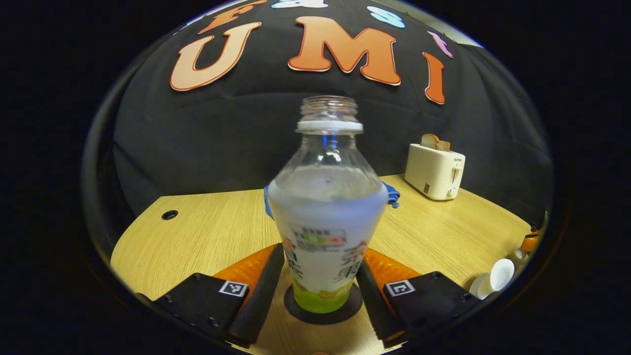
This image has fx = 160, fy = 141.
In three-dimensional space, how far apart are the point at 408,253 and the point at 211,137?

256 mm

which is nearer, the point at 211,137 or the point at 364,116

the point at 211,137

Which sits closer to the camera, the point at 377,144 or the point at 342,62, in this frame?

the point at 342,62

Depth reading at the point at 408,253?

93 mm

